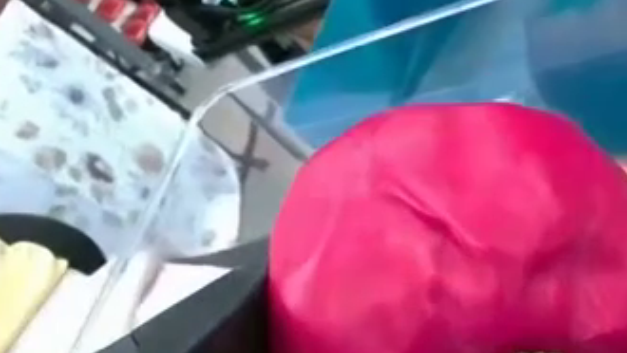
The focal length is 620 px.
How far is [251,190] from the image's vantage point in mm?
318

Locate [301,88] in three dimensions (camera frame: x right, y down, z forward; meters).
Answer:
(-0.004, -0.040, 0.282)

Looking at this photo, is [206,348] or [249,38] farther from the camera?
[249,38]

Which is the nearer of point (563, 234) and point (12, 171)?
point (563, 234)

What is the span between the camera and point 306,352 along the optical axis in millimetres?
86

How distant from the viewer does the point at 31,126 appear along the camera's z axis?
179.7cm

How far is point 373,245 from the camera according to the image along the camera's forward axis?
0.084 meters

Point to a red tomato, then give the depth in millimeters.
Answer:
(475, 283), 78 millimeters

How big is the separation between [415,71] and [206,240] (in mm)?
128

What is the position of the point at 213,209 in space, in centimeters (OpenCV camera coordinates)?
(-4.6, 1.6, 30.3)

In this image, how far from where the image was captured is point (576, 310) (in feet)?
0.254

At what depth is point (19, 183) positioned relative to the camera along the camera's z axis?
5.732 feet

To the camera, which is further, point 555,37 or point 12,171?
point 12,171

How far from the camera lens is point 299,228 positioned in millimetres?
93

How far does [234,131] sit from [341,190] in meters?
0.219

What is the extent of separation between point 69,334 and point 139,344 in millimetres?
540

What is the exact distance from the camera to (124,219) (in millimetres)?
1879

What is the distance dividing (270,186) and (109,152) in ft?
5.503
